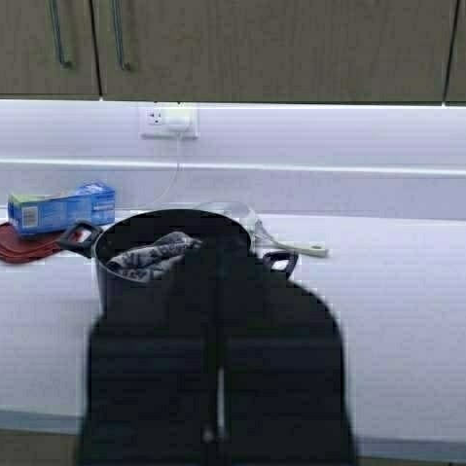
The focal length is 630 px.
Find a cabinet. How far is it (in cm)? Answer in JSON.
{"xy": [197, 44], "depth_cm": 74.2}
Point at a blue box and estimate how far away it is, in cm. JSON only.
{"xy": [61, 208], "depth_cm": 108.2}
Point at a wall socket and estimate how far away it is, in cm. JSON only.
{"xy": [168, 119], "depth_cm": 111.1}
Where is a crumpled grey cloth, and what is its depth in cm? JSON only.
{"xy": [153, 255], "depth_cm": 88.1}
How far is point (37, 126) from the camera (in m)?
1.147
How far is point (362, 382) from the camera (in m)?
0.756
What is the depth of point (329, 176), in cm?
112.8
